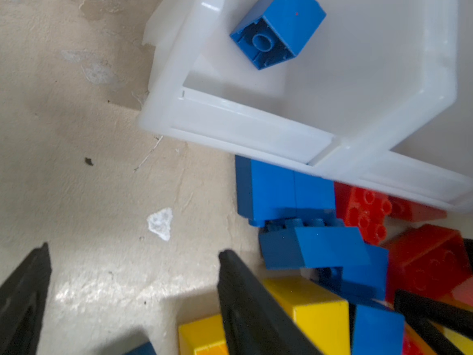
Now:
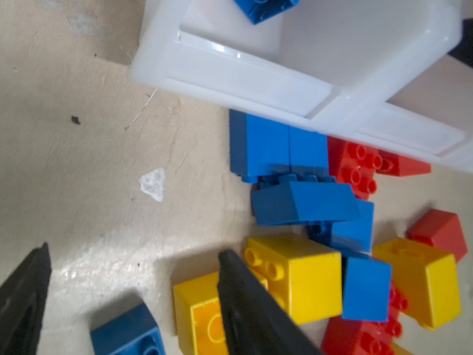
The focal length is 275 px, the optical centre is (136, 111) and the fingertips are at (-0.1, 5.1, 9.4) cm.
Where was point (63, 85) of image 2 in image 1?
[78, 129]
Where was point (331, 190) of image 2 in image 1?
[338, 234]
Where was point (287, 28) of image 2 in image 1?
[291, 74]
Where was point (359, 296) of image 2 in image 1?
[370, 346]
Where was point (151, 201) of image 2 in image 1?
[158, 240]
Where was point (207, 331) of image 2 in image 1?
out of view
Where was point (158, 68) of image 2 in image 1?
[164, 119]
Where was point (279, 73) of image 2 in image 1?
[279, 124]
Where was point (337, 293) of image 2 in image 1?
[345, 343]
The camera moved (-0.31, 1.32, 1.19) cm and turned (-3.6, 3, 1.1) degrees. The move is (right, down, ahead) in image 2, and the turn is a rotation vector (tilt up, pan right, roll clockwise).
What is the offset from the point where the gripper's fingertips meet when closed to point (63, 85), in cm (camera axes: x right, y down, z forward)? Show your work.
In image 1: (78, 129)
Lens distortion: small, but non-square pixels can throw off triangulation
Estimated depth ≈ 14.4 cm
Right of the camera = (x - centre x) × depth / focal length = (63 - 136) × 14.4 / 275 = -3.8 cm
Down from the camera = (y - centre y) × depth / focal length = (85 - 111) × 14.4 / 275 = -1.4 cm
From the fingertips = (right, down, depth) - fingertips = (-3.8, -1.4, 14.4) - (-0.1, 5.1, 9.4) = (-3.7, -6.5, 5.0) cm
Between the fingers? no
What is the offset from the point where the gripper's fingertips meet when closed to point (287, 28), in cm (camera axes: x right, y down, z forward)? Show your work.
In image 1: (291, 74)
Lens distortion: small, but non-square pixels can throw off triangulation
Estimated depth ≈ 18.5 cm
Right of the camera ≈ 10.2 cm
Down from the camera ≈ -5.2 cm
From the fingertips = (right, down, depth) - fingertips = (10.2, -5.2, 18.5) - (-0.1, 5.1, 9.4) = (10.3, -10.3, 9.1) cm
Between the fingers? no
